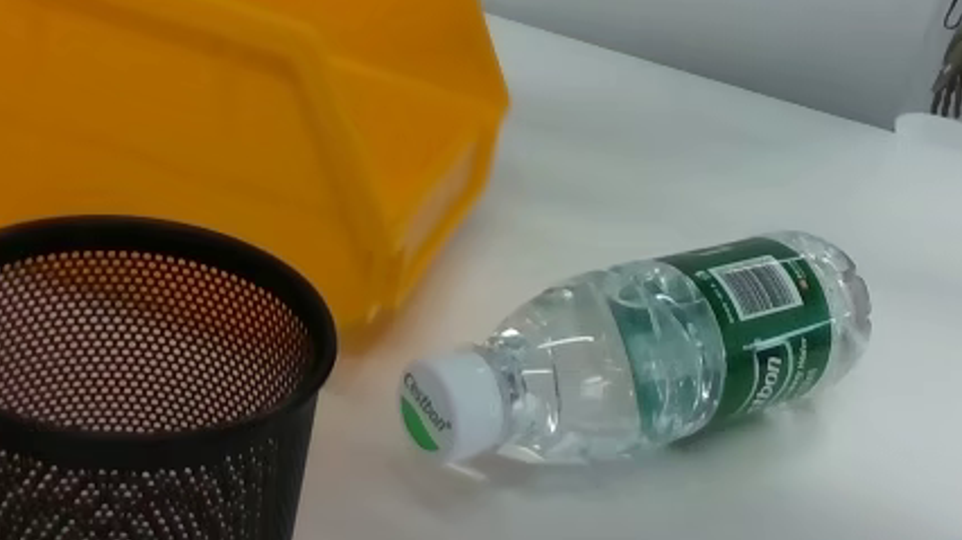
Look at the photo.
Which sits closer to the camera, the white cap at pixel <455, 419> or the pen holder at pixel <118, 376>, in this frame? The pen holder.
Before I do anything, I need to know how wide the white cap at pixel <455, 419> is. Answer in cm. 2.9 cm.
How far is the yellow trash can at pixel <98, 19> from me, looking through this camera? Answer in cm. 40.3 cm.
